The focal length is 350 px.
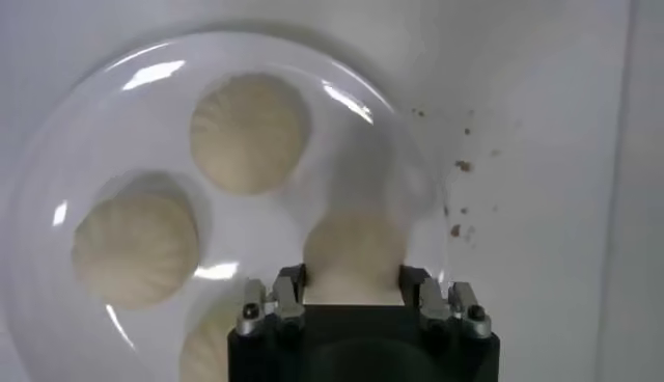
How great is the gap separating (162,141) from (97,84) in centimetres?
6.5

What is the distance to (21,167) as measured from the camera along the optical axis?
0.265m

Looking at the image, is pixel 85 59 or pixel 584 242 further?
pixel 584 242

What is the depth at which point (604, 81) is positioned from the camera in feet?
1.102

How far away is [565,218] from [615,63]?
0.526ft

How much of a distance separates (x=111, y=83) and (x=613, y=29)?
46.0 centimetres

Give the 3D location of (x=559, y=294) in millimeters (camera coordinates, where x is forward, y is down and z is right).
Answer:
(337, 98, 221)

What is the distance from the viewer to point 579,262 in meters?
0.337

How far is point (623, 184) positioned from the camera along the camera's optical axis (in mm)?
326

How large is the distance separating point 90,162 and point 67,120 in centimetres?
3.5

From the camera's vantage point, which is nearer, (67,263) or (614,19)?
(67,263)

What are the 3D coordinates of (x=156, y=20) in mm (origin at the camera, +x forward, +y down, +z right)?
(288, -147, -152)

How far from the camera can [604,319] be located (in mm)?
327

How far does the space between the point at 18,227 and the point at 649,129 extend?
54.7 cm

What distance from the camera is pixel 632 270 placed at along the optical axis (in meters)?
0.310

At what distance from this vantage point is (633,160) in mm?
321

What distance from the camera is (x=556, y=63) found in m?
0.327

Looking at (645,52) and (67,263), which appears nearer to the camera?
(67,263)

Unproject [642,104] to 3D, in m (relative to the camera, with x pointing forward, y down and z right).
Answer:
(0.321, -0.085, 0.289)

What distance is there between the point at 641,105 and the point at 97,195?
1.604 ft

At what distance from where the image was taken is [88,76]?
273 mm
